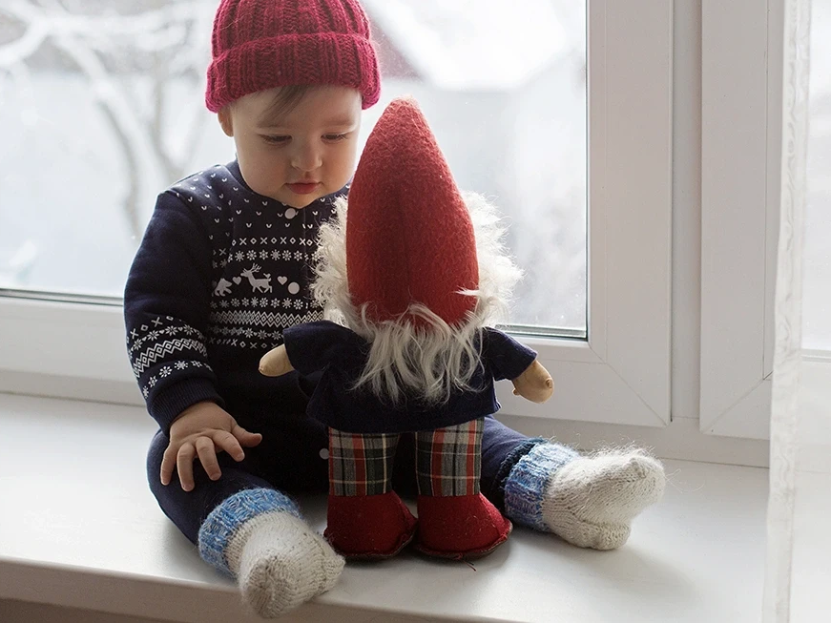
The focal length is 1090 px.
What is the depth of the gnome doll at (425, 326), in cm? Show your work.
Endpoints: (364, 146), (509, 535)
True span ≈ 31.0 cm
Span in pixels = √((509 - 364)² + (535 - 146)²) = 415 px
Depth = focal length · true span / span in pixels = 1090 · 31.0 / 415 = 81.4 cm
